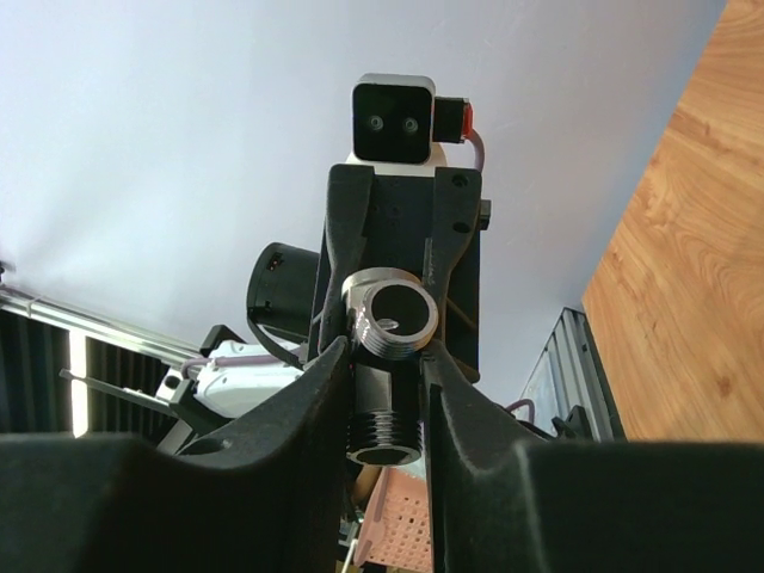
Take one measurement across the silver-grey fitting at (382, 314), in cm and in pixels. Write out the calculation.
True size ~ 2.4 cm
Edge pixels: (353, 321), (435, 302)
Size in the image = sqrt((435 - 353)**2 + (321 - 302)**2) = 84 px
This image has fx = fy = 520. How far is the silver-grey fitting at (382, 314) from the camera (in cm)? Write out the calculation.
Depth = focal length * true size / size in the image = 520 * 2.4 / 84 = 14.9 cm
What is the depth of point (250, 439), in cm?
7.6
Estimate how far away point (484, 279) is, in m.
0.767
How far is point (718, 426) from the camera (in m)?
0.346
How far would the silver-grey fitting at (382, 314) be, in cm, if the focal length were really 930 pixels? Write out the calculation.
Depth = focal length * true size / size in the image = 930 * 2.4 / 84 = 26.6 cm
